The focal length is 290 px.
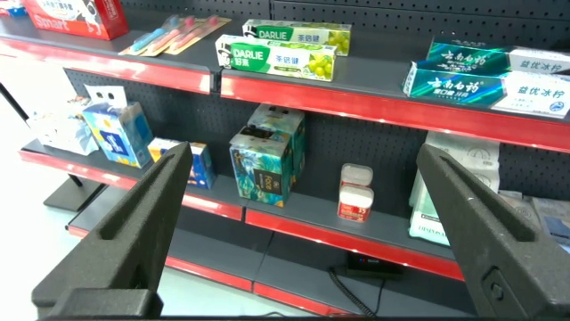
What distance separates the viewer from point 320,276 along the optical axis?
0.997m

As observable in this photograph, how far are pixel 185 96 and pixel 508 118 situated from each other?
32.13 inches

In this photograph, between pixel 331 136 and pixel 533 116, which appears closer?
pixel 533 116

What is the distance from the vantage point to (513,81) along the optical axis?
16.12 inches

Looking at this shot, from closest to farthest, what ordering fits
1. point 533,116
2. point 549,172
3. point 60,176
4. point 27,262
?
point 533,116, point 549,172, point 27,262, point 60,176

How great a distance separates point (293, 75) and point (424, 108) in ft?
0.733

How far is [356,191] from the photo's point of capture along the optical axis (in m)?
0.732

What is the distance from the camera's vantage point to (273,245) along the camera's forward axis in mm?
1073

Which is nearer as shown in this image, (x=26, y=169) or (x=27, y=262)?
(x=27, y=262)

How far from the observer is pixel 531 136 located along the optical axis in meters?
0.426

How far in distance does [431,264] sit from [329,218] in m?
0.262

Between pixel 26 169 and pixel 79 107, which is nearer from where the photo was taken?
pixel 79 107

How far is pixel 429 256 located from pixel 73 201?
4.683ft

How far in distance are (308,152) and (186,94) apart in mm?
423

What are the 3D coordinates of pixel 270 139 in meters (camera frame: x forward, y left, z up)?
(0.699, 0.033, 0.069)

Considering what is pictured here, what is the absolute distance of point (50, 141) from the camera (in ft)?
3.007

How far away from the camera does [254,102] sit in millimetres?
844

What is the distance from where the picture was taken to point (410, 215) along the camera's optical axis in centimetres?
77.2

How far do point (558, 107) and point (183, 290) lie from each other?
1.086m

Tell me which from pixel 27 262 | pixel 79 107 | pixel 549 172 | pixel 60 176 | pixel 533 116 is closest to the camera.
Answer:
pixel 533 116

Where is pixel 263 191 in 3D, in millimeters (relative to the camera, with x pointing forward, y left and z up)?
(759, 54, -60)

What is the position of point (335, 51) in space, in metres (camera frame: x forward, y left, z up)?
(0.480, -0.086, 0.196)

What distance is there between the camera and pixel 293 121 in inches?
29.59
